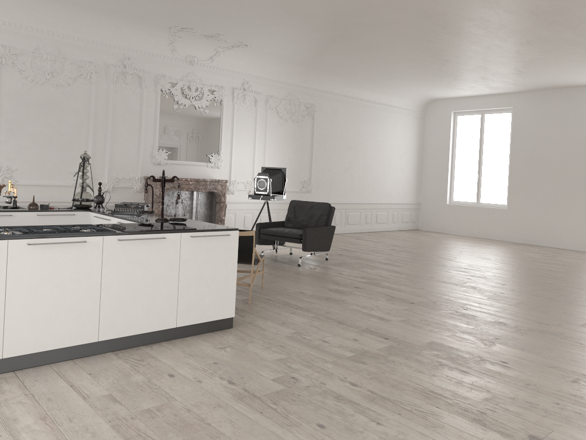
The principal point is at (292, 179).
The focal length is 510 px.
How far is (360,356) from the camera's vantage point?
394 centimetres

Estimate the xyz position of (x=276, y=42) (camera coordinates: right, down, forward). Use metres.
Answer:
(-0.31, -2.52, 9.32)

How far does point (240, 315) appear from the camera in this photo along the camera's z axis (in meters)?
4.88

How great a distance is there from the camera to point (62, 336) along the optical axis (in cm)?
350

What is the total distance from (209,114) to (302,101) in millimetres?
2548

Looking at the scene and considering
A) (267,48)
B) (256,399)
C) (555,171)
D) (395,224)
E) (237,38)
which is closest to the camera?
(256,399)

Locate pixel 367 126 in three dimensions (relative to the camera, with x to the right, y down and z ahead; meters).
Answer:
(1.96, -1.38, 13.27)

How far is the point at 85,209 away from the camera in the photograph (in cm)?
563

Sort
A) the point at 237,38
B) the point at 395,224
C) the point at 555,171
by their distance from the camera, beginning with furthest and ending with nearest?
the point at 395,224
the point at 555,171
the point at 237,38

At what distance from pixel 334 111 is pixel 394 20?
15.7ft

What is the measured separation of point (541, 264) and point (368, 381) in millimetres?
7019

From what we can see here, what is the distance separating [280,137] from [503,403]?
856cm

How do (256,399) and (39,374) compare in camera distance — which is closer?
(256,399)

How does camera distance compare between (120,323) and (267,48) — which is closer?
(120,323)

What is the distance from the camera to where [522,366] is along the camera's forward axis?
153 inches

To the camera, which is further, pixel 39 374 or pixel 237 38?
pixel 237 38

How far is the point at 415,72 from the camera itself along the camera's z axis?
36.8 ft

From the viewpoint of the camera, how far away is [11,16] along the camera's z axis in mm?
7593

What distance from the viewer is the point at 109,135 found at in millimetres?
8664

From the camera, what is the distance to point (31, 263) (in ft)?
11.0

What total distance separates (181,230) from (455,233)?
11.4m

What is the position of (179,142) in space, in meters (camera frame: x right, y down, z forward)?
(-2.16, -0.70, 9.60)

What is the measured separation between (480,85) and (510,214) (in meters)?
3.40
